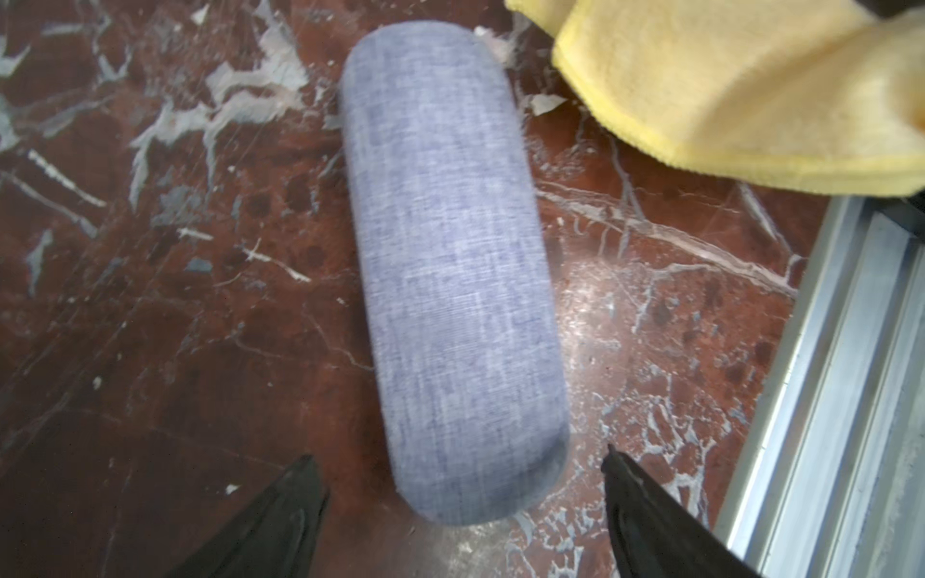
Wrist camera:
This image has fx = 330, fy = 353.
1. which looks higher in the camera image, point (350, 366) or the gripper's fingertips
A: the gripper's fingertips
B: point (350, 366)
B
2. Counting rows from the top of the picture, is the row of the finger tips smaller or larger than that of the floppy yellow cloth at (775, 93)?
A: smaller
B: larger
B
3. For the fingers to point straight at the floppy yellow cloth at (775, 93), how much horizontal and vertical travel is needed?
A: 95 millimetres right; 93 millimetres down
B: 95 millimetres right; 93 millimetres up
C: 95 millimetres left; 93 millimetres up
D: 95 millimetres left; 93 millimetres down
B
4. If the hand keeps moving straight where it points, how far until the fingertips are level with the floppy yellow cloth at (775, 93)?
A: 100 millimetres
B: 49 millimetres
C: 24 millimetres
B
